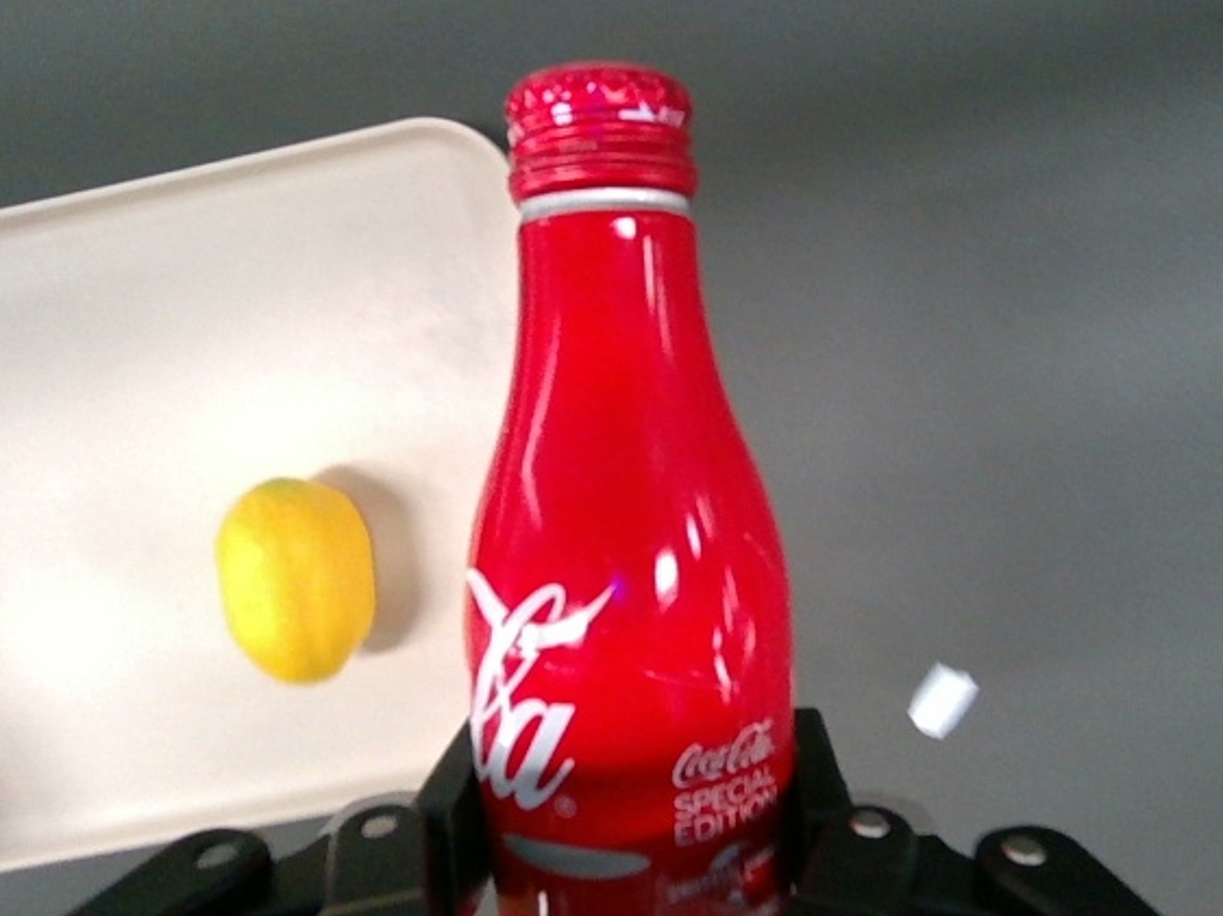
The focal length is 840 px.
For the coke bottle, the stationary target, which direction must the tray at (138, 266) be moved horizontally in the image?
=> right
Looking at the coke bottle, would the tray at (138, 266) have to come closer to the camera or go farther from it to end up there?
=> closer
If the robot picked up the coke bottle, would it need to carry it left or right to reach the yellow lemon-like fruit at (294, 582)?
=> left
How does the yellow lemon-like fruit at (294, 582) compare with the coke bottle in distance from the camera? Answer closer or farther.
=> farther
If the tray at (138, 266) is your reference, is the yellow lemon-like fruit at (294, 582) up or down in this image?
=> down
